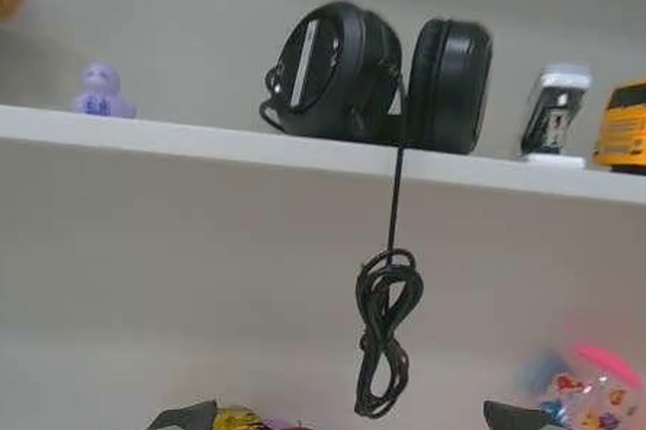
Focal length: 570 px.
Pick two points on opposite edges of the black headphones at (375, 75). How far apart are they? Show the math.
Real size ~ 15.0 cm
Opposite edges: (279, 62), (485, 92)
Apparent size = sqrt((485 - 279)**2 + (92 - 62)**2) = 208 px
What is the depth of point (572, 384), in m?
0.595
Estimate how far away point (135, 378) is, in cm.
60.6
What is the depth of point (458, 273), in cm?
63.5
